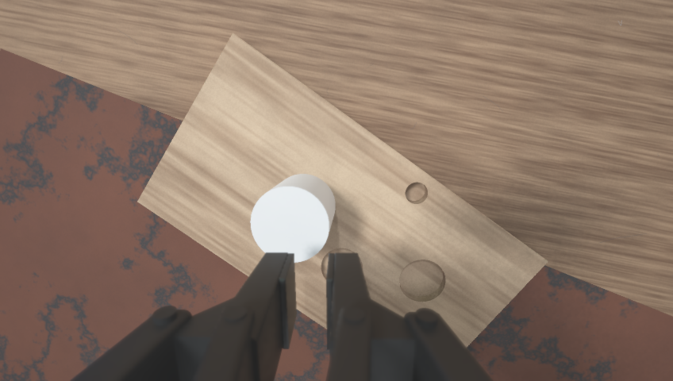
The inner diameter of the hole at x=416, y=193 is 0.4 inches.
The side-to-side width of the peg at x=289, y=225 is 1.2 inches.
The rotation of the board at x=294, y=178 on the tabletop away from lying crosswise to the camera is 35°.
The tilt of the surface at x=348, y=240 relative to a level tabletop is 0°.
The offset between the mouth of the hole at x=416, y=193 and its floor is 0.3 inches.
